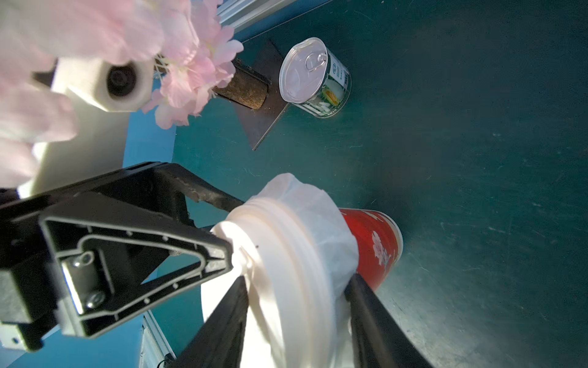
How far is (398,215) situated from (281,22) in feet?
1.232

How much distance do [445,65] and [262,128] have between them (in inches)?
10.98

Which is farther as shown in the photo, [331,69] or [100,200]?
[331,69]

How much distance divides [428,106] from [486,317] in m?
0.188

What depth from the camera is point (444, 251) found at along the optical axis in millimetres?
199

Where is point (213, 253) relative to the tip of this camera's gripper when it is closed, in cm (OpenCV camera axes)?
(-4.2, -1.3, 1.2)

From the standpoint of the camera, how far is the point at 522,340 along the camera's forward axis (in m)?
0.163

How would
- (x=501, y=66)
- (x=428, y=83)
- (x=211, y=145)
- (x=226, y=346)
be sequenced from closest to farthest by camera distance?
(x=226, y=346)
(x=501, y=66)
(x=428, y=83)
(x=211, y=145)

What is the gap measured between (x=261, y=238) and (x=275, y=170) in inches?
10.76

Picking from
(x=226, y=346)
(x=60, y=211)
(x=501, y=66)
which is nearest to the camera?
(x=226, y=346)

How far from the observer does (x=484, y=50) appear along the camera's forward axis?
0.193 metres

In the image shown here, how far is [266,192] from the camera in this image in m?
0.109

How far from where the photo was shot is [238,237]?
96mm

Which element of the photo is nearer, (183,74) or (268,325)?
(268,325)

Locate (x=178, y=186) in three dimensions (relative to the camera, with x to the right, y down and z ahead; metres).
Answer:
(-0.084, 0.007, 0.151)

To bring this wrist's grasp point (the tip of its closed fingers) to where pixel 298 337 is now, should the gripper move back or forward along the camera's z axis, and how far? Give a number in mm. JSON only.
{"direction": "back", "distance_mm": 20}

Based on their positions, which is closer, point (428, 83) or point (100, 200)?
point (100, 200)

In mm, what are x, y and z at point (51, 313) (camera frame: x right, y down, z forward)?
(-126, 67, 108)

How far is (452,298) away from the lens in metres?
0.192

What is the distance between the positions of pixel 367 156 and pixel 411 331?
180 mm

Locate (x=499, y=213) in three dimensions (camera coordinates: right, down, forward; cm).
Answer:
(17.7, 3.0, 17.7)

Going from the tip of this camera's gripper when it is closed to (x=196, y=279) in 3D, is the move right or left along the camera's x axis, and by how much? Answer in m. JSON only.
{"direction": "left", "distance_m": 0.052}

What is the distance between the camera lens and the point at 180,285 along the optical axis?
11.3 centimetres

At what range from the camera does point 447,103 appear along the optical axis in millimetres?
208

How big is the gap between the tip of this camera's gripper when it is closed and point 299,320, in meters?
0.019

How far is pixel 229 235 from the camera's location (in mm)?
102

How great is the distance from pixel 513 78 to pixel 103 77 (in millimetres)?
299
